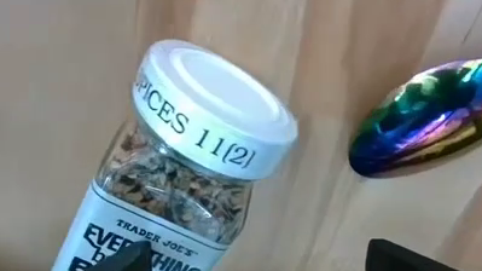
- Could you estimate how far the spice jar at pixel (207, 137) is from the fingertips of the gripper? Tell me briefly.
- I estimate 0.038 m.
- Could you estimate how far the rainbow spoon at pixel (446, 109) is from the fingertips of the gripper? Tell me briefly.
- I estimate 0.072 m.
